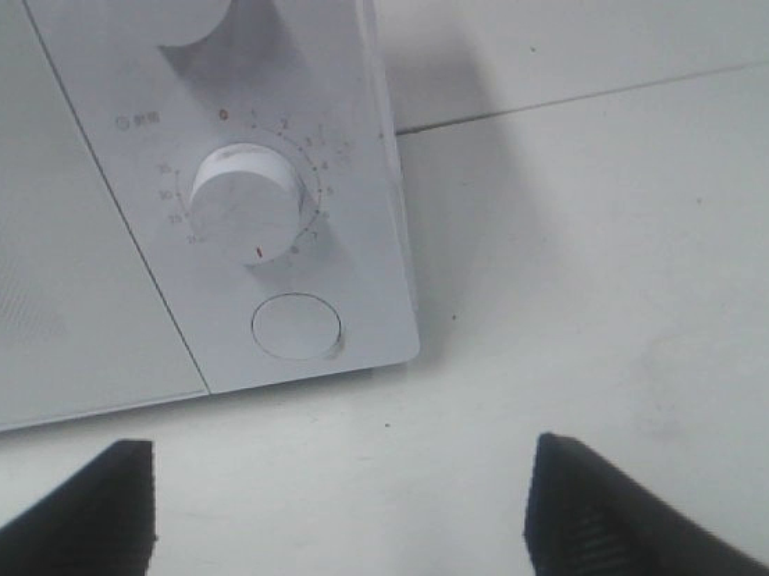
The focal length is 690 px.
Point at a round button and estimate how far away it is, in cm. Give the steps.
Pixel: (295, 326)
Opposite edges: (253, 326), (340, 326)
Apparent size = 340 - 253 = 87 px
Real size ≈ 3.4 cm
Depth = focal length × real size / apparent size = 690 × 3.4 / 87 = 27.0 cm
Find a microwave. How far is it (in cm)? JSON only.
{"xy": [150, 191], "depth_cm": 24.0}
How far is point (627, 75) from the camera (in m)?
0.49
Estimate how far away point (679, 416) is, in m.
0.27
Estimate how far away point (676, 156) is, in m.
0.41
